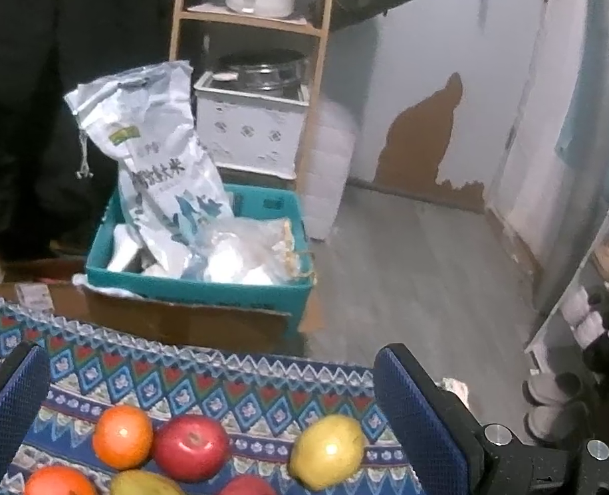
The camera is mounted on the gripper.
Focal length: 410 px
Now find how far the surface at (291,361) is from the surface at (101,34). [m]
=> 0.584 metres
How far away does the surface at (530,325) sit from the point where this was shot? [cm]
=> 123.8 centimetres
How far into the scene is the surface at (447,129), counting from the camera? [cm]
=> 160.8 centimetres
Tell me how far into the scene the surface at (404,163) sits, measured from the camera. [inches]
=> 67.1 inches
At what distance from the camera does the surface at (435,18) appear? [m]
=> 1.338 metres
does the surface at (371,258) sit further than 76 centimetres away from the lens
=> yes
